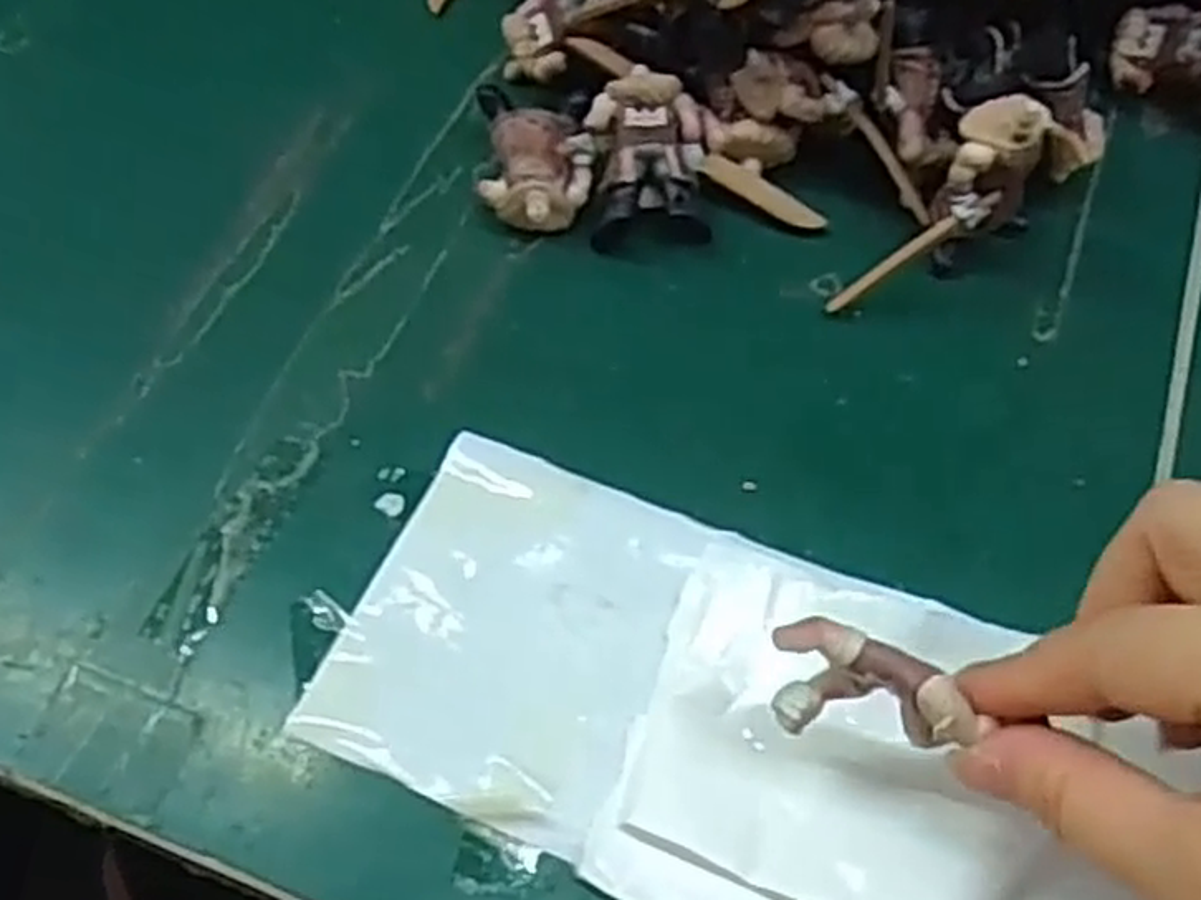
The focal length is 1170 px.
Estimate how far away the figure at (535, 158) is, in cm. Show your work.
Edge pixels: (478, 86), (567, 229)
Physical size: about 5.6 cm
Apparent size = sqrt((567 - 478)^2 + (229 - 86)^2) = 168 px
Depth = focal length * physical size / apparent size = 1170 * 5.6 / 168 = 39.0 cm
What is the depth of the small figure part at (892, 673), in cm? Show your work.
Edge pixels: (771, 701), (995, 726)
Physical size: about 4.9 cm
Apparent size = sqrt((995 - 771)^2 + (726 - 701)^2) = 225 px
Depth = focal length * physical size / apparent size = 1170 * 4.9 / 225 = 25.5 cm
